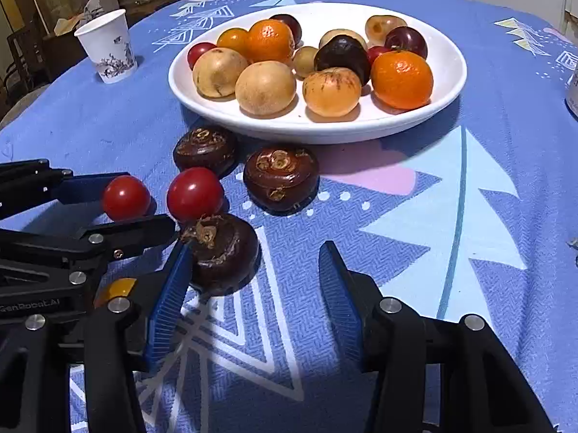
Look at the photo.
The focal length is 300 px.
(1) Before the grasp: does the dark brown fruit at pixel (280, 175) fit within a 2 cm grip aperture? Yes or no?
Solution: no
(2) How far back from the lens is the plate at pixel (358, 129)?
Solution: approx. 5.8 in
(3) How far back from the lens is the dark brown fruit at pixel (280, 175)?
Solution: approx. 6.2 in
